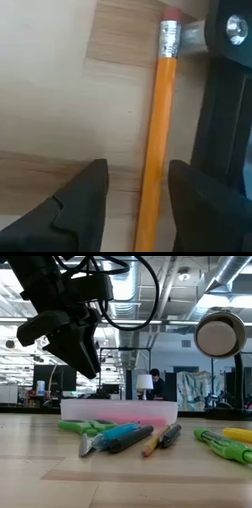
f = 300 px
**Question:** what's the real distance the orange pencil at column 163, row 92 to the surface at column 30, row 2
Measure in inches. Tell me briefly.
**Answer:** It's about 2.2 in.

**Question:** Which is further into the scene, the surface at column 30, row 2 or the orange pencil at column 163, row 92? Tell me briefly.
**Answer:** My answer is the orange pencil at column 163, row 92.

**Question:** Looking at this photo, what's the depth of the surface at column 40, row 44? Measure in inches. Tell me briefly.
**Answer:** Roughly 3.6 in from the viewpoint.

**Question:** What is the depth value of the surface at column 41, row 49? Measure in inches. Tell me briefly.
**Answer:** The surface at column 41, row 49 sits about 3.6 in away.

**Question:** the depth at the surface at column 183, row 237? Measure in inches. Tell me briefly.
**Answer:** That's 3.6 in.

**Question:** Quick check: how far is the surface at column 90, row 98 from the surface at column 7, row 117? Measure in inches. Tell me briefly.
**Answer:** Looks like 1.1 in.

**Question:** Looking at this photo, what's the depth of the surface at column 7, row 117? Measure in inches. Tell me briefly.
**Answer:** 3.5 in from the camera.

